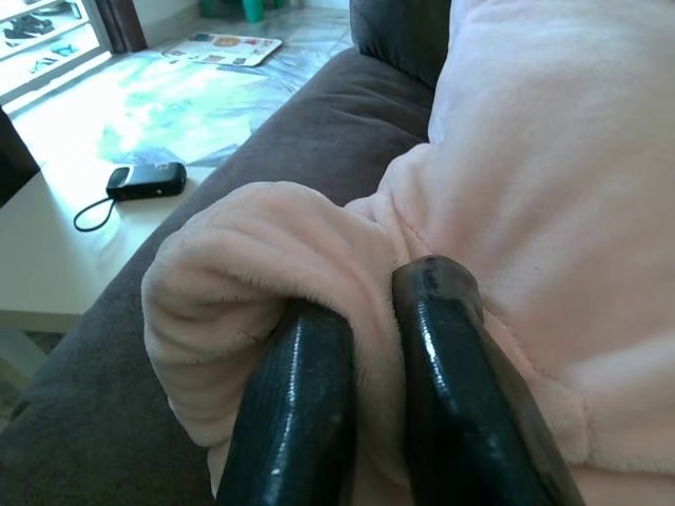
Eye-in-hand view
Which is further off, the spot at pixel (495, 306) or the spot at pixel (59, 410)?
Answer: spot at pixel (59, 410)
Depth to the spot at pixel (537, 369), please. Give it in mm. Roughly is fine.
Answer: 87
Less than 200 mm between the lens and the spot at pixel (173, 392)?
Answer: yes
